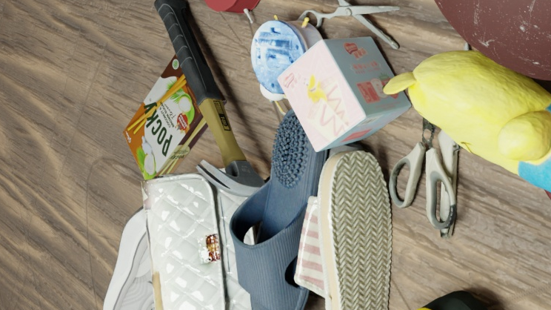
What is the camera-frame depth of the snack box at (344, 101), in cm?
73.0
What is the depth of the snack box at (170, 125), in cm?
99.0
